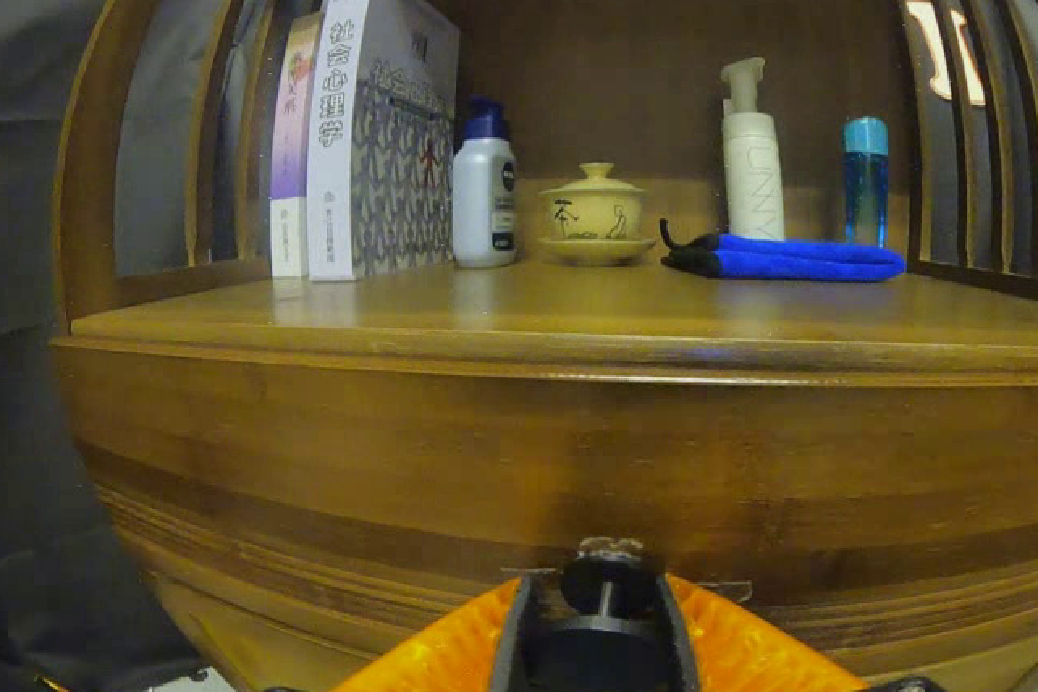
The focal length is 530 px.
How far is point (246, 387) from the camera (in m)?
0.14
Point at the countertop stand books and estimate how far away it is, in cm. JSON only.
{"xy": [359, 139], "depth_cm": 26.8}
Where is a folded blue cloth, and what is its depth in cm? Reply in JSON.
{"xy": [794, 257], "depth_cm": 29.9}
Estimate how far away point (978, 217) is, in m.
0.31
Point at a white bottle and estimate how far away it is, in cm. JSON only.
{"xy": [484, 186], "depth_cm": 33.0}
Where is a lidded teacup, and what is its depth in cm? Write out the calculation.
Pixel: (594, 210)
Edge pixels: (545, 214), (642, 214)
Size in pixels = 642 - 545 = 97 px
Real size ≈ 6.7 cm
Distance = focal length × real size / size in pixels = 530 × 6.7 / 97 = 36.6 cm
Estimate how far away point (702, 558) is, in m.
0.14
